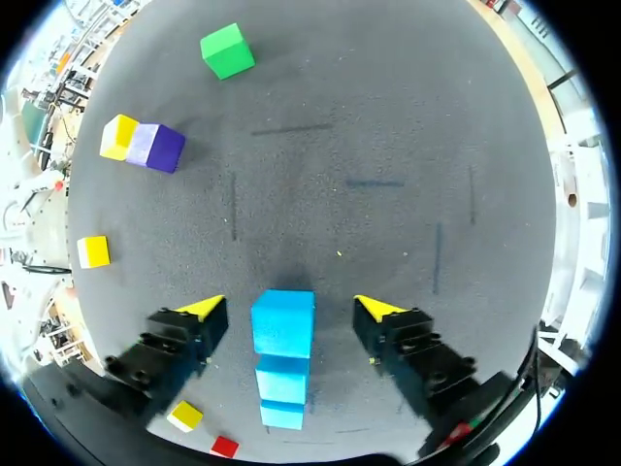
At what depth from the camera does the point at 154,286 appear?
13.7cm

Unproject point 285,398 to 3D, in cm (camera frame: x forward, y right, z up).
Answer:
(9.6, -0.8, -10.9)

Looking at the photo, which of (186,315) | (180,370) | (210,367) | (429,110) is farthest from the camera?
(210,367)

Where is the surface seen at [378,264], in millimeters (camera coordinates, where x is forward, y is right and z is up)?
(114, 48, -23)

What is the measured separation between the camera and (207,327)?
0.077 meters

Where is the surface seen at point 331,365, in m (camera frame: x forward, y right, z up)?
(0.121, 0.024, -0.100)

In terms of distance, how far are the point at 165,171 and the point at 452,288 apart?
0.218 metres

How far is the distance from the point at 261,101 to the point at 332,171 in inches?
2.71

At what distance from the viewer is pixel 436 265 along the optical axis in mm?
109

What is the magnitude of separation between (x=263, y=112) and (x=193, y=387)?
0.255m

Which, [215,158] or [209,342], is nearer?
[209,342]

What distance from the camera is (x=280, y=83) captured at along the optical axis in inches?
4.58

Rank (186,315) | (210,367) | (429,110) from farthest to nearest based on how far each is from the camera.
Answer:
(210,367), (429,110), (186,315)

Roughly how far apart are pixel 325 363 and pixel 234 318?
0.237ft

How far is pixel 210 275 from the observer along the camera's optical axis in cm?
12.9

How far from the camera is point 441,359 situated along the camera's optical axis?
1.76 inches

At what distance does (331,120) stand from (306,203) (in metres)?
0.054

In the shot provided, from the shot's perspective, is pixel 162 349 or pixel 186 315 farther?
pixel 186 315

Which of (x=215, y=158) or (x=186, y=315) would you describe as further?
(x=215, y=158)

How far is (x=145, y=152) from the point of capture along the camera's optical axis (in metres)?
0.100

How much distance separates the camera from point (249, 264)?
12.4 cm

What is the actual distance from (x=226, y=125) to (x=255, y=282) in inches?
4.22

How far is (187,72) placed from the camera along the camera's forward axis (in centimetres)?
12.6
